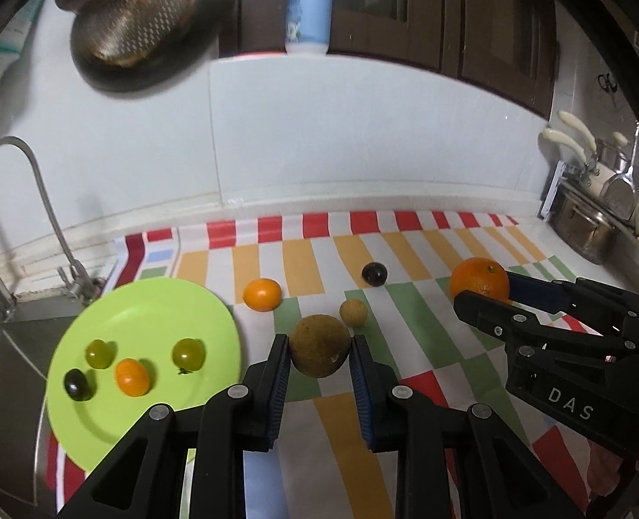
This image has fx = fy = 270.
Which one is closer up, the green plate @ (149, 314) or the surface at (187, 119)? The green plate @ (149, 314).
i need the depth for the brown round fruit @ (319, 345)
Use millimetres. 98 mm.
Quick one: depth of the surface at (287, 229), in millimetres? 374 mm.
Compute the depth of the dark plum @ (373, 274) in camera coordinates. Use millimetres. 285 mm.
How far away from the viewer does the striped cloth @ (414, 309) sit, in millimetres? 267 mm.
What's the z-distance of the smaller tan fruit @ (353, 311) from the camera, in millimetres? 240 mm.
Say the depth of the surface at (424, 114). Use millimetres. 339 mm.
